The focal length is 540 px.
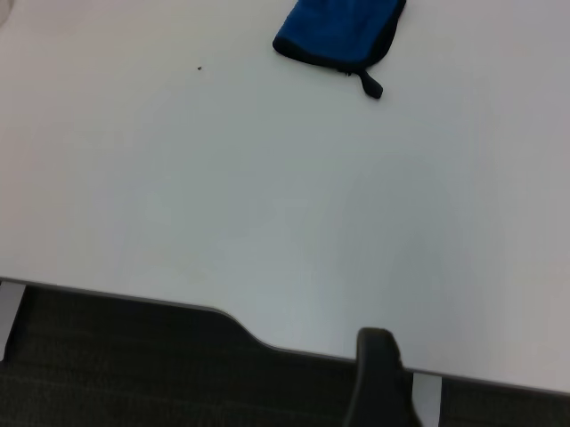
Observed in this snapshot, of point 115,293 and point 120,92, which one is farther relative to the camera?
point 120,92

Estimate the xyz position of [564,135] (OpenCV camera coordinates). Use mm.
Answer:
(263, -77, 506)

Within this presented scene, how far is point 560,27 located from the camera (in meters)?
0.552

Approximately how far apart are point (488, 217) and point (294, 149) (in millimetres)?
185

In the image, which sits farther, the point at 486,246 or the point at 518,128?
the point at 518,128

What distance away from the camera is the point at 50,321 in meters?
1.168

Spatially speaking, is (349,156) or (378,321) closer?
(378,321)

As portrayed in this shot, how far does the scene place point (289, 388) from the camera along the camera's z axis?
109.9 centimetres

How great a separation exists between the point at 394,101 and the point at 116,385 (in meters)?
0.868

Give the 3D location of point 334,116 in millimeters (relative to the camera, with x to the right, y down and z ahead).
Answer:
(53, -99, 526)

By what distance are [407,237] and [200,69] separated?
268mm

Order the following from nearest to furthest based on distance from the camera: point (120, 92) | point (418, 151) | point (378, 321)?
1. point (378, 321)
2. point (418, 151)
3. point (120, 92)

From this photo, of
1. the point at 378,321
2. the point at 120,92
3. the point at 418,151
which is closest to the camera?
the point at 378,321

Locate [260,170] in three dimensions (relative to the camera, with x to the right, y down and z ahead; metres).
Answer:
(-0.018, -0.045, 0.509)

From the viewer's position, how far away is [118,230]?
0.494 metres

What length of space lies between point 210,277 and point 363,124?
20.6cm

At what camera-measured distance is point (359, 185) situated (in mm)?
498

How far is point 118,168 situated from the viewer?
1.699ft

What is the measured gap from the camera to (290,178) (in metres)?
0.504

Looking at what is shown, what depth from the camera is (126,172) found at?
1.692 ft

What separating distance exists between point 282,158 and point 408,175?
117 mm

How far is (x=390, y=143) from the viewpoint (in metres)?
0.512

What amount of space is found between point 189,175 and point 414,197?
0.686 ft
